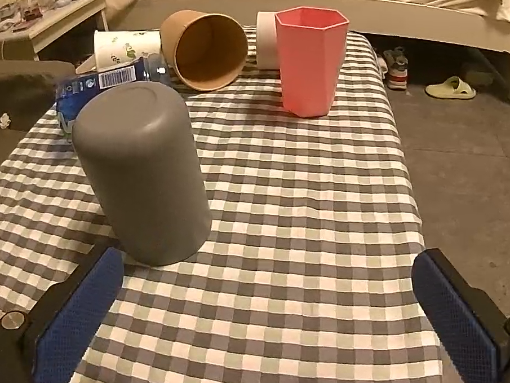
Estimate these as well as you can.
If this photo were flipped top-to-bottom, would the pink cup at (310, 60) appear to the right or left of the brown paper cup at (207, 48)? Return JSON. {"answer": "right"}
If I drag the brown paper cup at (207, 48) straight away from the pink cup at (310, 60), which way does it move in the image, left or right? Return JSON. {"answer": "left"}
